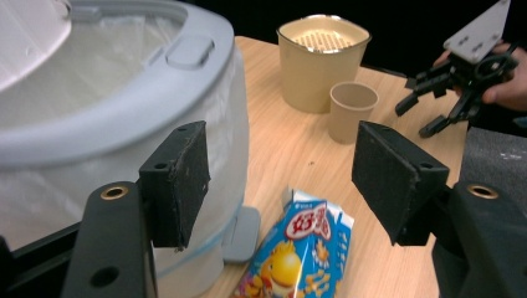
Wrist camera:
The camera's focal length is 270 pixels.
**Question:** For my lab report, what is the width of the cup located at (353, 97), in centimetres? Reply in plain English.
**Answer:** Probably around 5.6 cm.

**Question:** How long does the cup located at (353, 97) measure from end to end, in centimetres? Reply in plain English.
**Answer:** Maybe 10.0 cm.

